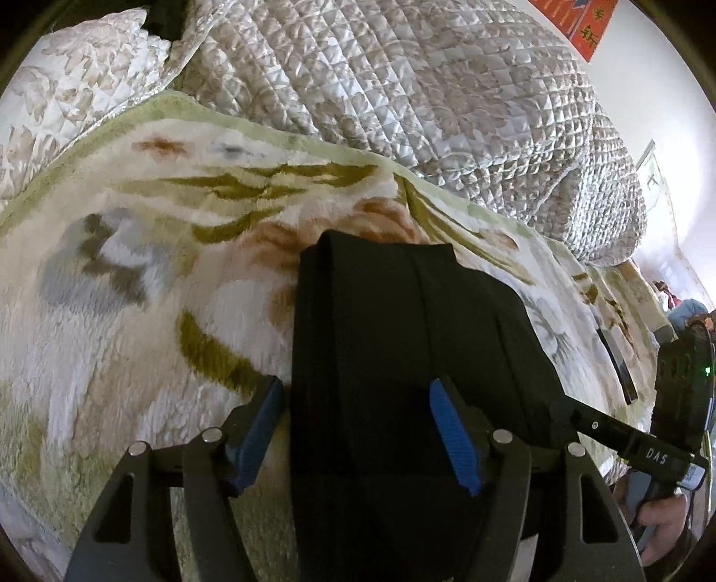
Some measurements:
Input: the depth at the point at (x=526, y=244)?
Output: 438 millimetres
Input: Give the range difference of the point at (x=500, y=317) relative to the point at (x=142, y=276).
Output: 62 millimetres
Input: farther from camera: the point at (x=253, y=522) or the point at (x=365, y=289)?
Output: The point at (x=365, y=289)
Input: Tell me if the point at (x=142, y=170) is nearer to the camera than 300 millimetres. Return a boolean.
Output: True
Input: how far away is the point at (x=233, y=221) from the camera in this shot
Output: 185 millimetres
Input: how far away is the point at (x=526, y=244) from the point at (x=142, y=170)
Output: 576 millimetres
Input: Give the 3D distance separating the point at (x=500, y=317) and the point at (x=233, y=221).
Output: 208 millimetres
